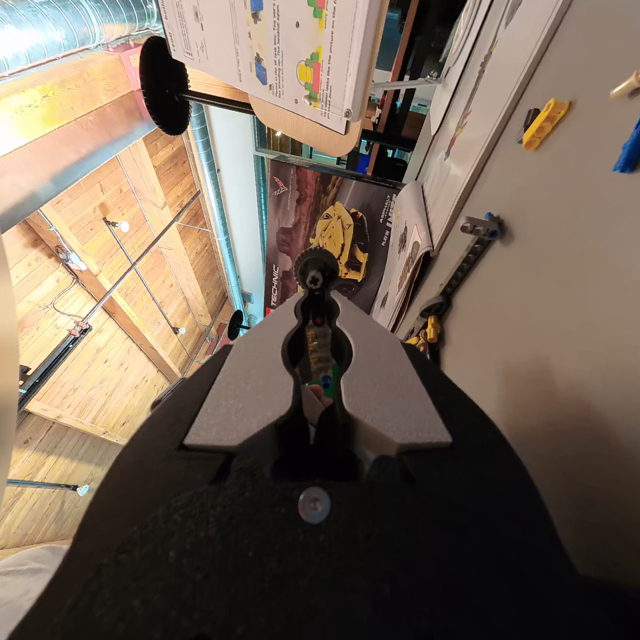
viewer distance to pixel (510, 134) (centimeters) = 18.4
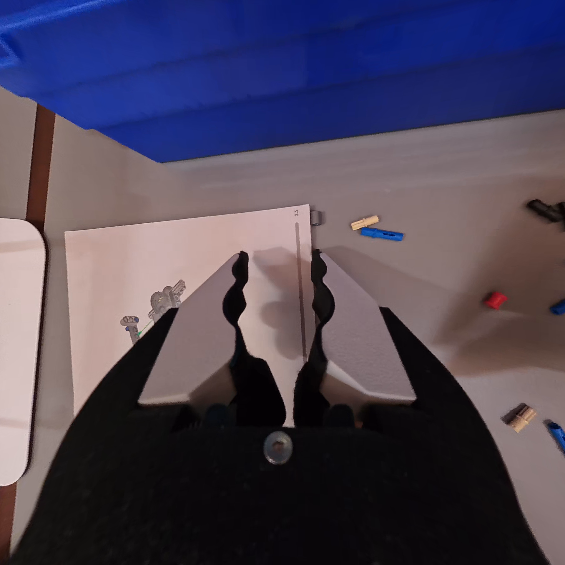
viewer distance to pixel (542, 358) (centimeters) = 13.2
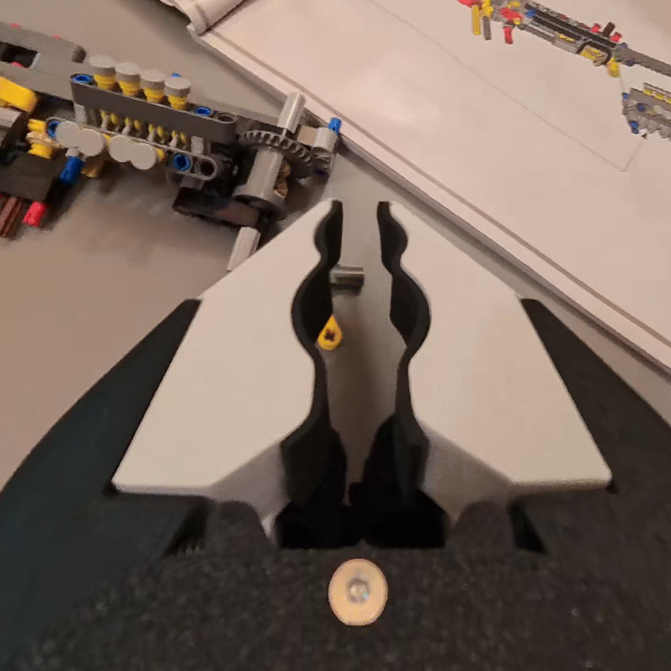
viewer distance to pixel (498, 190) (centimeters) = 18.6
